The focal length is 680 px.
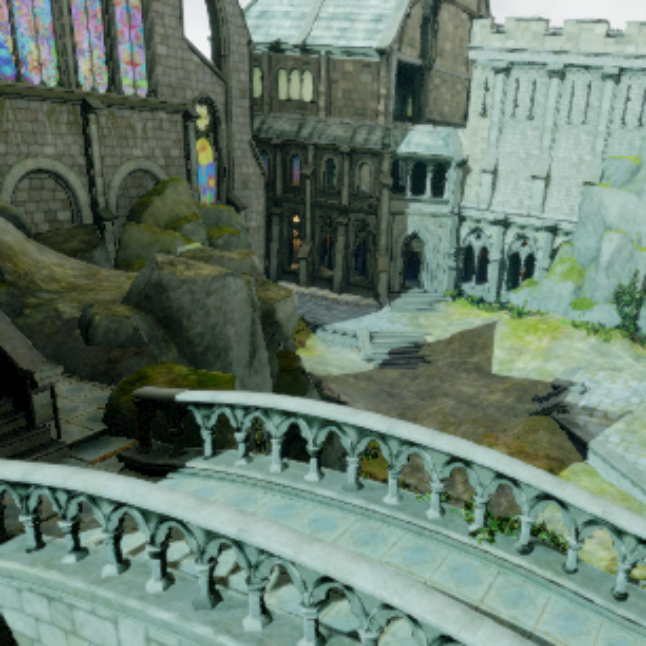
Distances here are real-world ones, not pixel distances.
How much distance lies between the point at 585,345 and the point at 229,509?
31.9 metres

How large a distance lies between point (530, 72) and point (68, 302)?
32251mm

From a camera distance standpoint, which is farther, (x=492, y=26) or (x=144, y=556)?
(x=492, y=26)

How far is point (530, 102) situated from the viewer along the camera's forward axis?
4108 cm

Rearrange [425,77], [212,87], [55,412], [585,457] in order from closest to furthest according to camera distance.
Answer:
[55,412] < [585,457] < [212,87] < [425,77]

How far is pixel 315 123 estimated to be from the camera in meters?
46.1

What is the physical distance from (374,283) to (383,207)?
4836mm

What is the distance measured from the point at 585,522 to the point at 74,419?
988 centimetres

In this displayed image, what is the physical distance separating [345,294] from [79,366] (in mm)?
30626

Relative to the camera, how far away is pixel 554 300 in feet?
131

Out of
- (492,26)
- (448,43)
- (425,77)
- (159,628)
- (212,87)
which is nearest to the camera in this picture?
(159,628)

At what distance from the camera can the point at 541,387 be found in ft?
105

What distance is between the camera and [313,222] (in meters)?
46.5

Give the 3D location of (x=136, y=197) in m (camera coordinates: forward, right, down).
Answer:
(34.97, -8.29, -5.59)

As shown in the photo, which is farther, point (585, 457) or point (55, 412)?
point (585, 457)

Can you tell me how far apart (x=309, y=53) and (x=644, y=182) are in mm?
22288

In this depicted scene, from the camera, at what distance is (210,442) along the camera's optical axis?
1130 centimetres

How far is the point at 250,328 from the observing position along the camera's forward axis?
18.7 meters

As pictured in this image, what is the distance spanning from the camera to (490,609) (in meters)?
7.77

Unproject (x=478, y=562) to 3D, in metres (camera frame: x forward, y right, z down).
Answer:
(8.63, 2.10, 3.25)

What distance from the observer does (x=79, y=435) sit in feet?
43.0

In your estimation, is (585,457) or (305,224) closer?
(585,457)

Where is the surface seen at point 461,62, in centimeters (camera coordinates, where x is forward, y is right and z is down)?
(5137, 1048, -1880)
